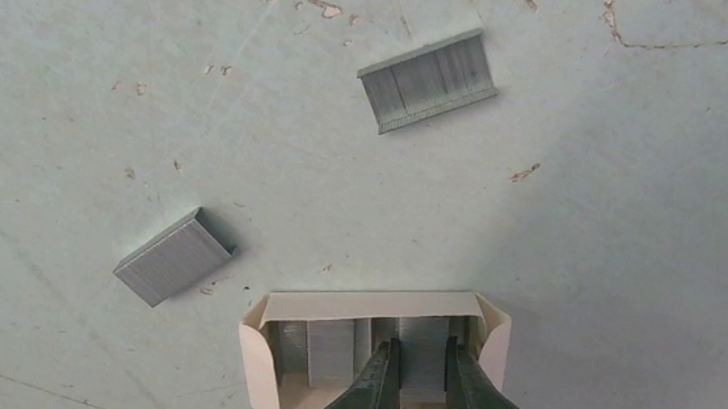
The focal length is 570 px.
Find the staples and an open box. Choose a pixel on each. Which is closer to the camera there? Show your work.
Staples: at (428, 80), depth ≈ 11.8 cm
Open box: at (373, 304), depth ≈ 14.3 cm
Depths: 11.8 < 14.3
Answer: staples
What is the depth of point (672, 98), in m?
0.125
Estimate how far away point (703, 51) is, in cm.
11.9
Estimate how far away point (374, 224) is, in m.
0.137
